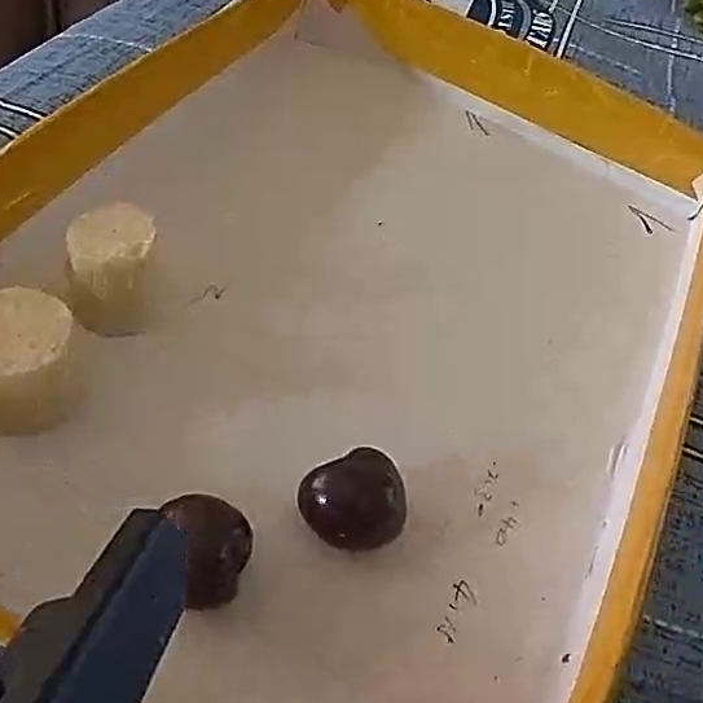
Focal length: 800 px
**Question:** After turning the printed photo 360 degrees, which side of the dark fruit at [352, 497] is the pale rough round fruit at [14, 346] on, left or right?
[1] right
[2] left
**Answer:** 2

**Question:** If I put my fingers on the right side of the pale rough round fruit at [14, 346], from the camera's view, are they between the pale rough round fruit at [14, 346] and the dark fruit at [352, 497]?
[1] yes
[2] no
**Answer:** 1

